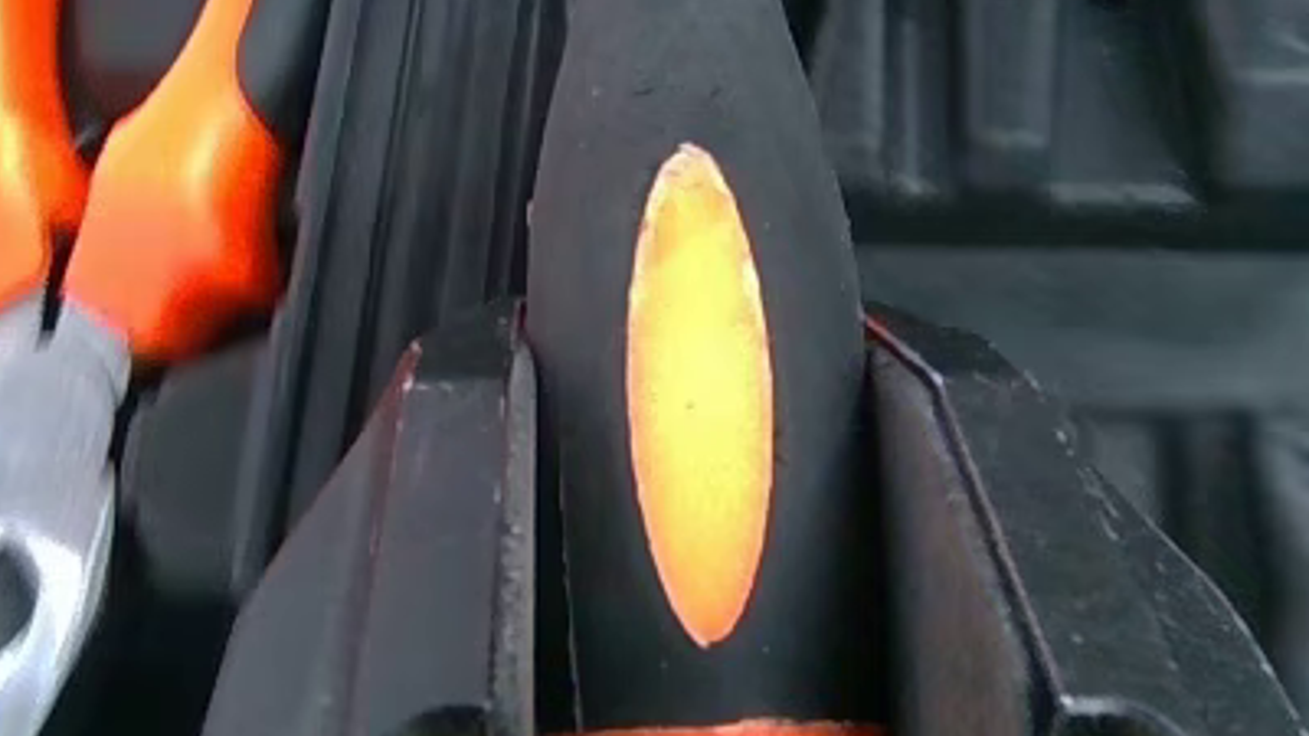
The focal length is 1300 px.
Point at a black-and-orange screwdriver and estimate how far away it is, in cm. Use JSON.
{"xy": [662, 309], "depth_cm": 7.8}
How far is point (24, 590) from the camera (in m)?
0.115
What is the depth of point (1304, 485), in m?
0.114
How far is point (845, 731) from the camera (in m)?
0.073
